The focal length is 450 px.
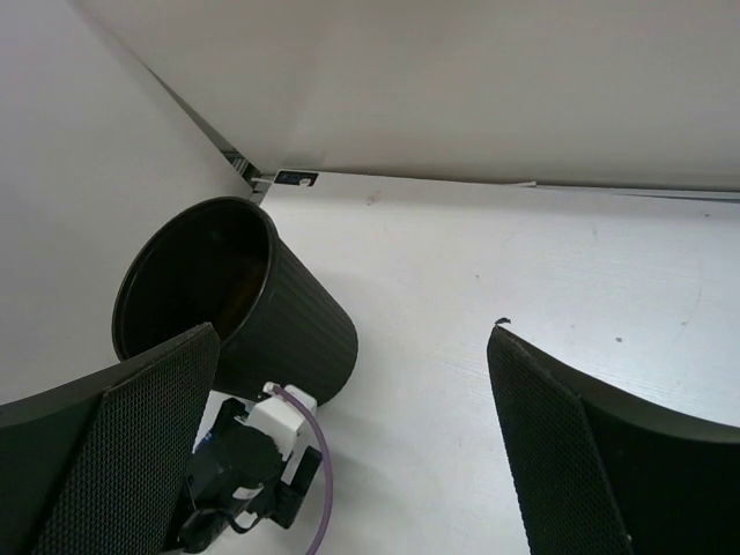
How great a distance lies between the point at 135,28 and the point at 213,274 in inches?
16.40

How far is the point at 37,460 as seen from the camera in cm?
7.0

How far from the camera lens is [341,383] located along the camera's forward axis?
0.679 metres

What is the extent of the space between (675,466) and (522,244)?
0.650 m

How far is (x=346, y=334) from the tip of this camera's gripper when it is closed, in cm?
53.2

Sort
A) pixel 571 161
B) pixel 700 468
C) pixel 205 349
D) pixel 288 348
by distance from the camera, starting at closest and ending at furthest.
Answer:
pixel 700 468
pixel 205 349
pixel 288 348
pixel 571 161

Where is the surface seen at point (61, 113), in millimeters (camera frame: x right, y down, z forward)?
(-477, -264, 691)

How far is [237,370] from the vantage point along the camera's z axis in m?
0.500

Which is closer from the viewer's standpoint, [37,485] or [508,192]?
[37,485]

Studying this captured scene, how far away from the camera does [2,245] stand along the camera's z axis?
65.7 cm

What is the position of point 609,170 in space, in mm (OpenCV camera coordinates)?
(341, -162, 638)

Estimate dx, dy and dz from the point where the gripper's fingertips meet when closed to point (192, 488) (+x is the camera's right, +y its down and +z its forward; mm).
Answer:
(-148, 161, 241)

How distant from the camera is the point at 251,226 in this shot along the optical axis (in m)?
0.586

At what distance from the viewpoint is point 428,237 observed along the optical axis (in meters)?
0.749

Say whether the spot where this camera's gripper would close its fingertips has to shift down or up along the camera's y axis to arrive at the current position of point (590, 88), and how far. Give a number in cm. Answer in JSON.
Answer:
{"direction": "up", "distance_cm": 24.5}

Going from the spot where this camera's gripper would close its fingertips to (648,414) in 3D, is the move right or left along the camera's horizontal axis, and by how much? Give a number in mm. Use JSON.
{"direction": "right", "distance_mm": 55}

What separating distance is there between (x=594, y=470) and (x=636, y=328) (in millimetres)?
564

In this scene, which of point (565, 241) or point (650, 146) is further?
point (565, 241)

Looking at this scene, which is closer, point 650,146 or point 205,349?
point 205,349

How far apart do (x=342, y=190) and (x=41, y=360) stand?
592 millimetres

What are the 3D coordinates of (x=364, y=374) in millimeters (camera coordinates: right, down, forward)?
(-8, 135, 686)

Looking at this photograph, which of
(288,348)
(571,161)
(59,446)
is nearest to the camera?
(59,446)

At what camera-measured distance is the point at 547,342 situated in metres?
0.596

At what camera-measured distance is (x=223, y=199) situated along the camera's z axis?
56.0 centimetres

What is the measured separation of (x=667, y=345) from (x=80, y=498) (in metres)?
0.614

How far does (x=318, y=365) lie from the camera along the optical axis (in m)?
0.614

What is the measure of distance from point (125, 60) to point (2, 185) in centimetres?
28.5
